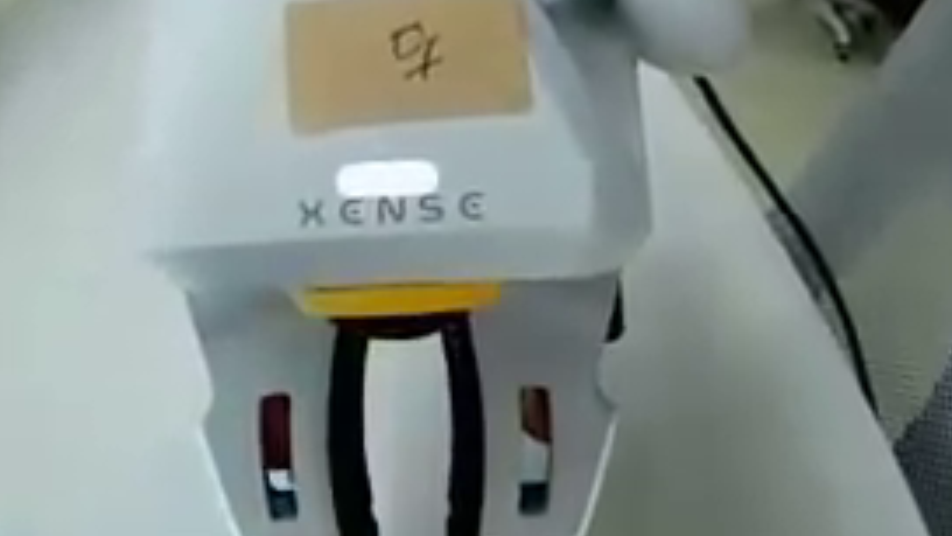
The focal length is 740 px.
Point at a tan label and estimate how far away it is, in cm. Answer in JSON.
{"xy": [414, 54], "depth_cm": 7.4}
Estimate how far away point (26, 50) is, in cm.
48.7
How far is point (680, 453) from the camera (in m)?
0.249
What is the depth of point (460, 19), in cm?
7.4
